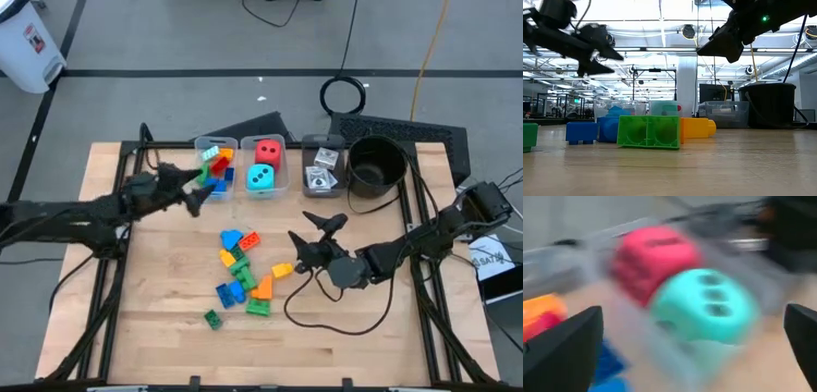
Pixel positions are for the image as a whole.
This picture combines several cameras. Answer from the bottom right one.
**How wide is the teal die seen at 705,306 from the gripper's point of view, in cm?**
roughly 8.8 centimetres

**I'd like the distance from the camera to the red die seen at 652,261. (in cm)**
roughly 30.4 centimetres

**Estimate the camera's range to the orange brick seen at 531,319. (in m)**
roughly 0.265 metres

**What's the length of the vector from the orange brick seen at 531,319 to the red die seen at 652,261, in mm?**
roughly 131 millimetres

